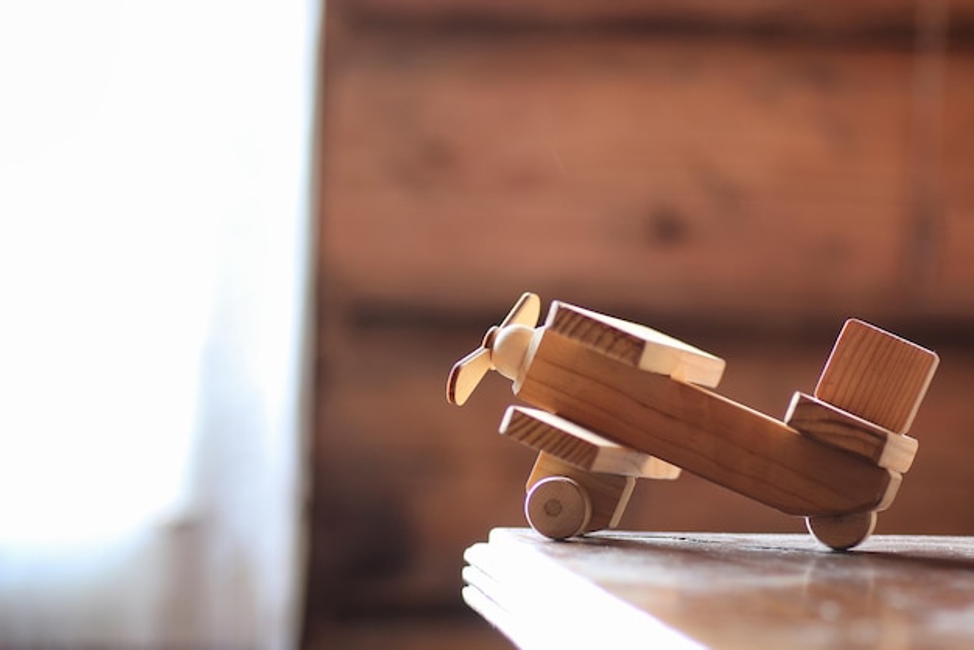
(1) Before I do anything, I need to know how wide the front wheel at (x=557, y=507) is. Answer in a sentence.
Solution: Measured across, the front wheel at (x=557, y=507) comes to 0.025 metres.
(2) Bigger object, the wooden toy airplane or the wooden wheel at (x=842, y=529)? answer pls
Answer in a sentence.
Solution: For the wooden toy airplane versus the wooden wheel at (x=842, y=529), the larger object is the wooden toy airplane.
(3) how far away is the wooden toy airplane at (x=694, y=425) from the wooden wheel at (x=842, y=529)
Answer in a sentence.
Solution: Going straight from the wooden wheel at (x=842, y=529) to the wooden toy airplane at (x=694, y=425) covers 0.070 metres.
